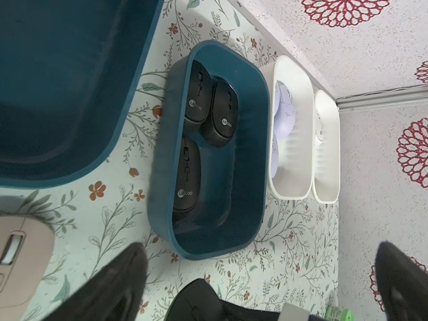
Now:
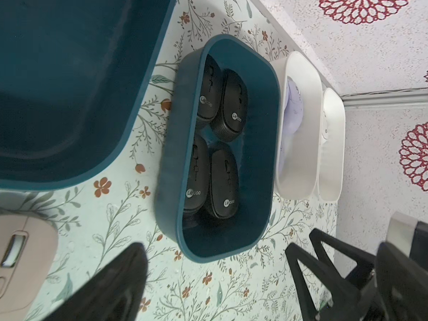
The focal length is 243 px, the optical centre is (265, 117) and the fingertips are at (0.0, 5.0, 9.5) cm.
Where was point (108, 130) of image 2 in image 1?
[100, 133]
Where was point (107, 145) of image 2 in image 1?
[99, 147]
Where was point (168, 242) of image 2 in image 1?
[164, 244]
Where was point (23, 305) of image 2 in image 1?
[21, 301]
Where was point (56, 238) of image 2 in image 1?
[53, 239]
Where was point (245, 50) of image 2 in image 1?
[231, 55]
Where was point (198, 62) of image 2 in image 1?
[185, 66]
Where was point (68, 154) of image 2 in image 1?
[63, 158]
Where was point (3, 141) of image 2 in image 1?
[2, 148]
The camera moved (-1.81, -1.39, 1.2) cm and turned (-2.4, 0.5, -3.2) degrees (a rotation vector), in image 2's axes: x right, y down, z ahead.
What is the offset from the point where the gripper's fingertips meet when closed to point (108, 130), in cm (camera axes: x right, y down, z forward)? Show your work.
Same point in image 1: (100, 133)
Lens distortion: small
Without the rotation = (100, 133) rotated by (2.4, -0.5, 3.2) degrees = (97, 114)
Disparity in y = 114 − 130 = -16 px
Pixels from centre = 114 − 117 = -3 px
Depth = (focal length × move down − pixels from centre × move ahead) ÷ disparity = (243 × (-1.39) − (-3) × 1.2) ÷ (-16) = (-337.77 − (-3.6)) ÷ (-16) = -334.17 ÷ (-16) = 20.9 cm
Right of the camera = (x − centre x) × depth ÷ focal length = (108 − 265) × 20.9 ÷ 243 = -13.5 cm
Down from the camera = (y − centre y) × depth ÷ focal length = (130 − 117) × 20.9 ÷ 243 = 1.1 cm
Offset = (right, down, depth) − fingertips = (-13.5, 1.1, 20.9) − (0.0, 5.0, 9.5) = (-13.5, -3.9, 11.4) cm
Between the fingers? no
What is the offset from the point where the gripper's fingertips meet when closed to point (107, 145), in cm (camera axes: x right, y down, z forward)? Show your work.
Same point in image 1: (99, 147)
Lens distortion: small
Without the rotation = (99, 147) rotated by (2.4, -0.5, 3.2) degrees = (95, 127)
Disparity in y = 127 − 145 = -18 px
Pixels from centre = 127 − 117 = 10 px
Depth = (focal length × move down − pixels from centre × move ahead) ÷ disparity = (243 × (-1.39) − 10 × 1.2) ÷ (-18) = (-337.77 − 12) ÷ (-18) = -349.77 ÷ (-18) = 19.4 cm
Right of the camera = (x − centre x) × depth ÷ focal length = (107 − 265) × 19.4 ÷ 243 = -12.6 cm
Down from the camera = (y − centre y) × depth ÷ focal length = (145 − 117) × 19.4 ÷ 243 = 2.2 cm
Offset = (right, down, depth) − fingertips = (-12.6, 2.2, 19.4) − (0.0, 5.0, 9.5) = (-12.6, -2.8, 9.9) cm
Between the fingers? no
